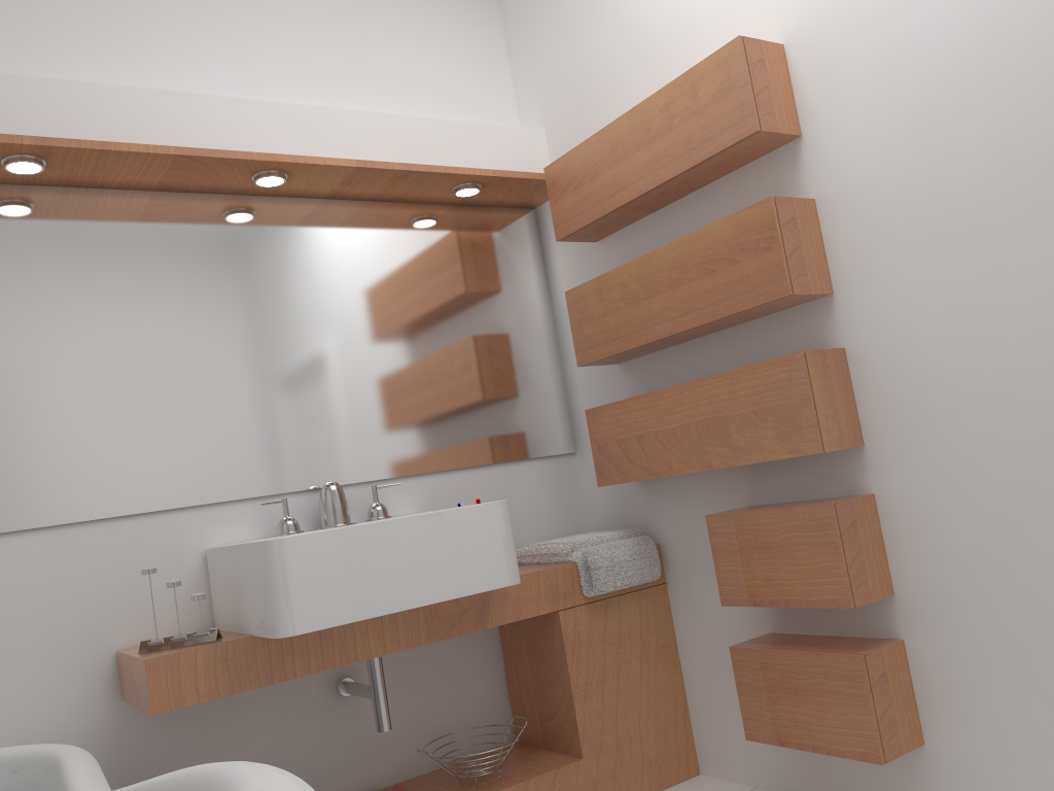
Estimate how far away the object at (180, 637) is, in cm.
219.4
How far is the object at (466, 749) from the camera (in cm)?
256.2
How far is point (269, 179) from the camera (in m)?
2.571
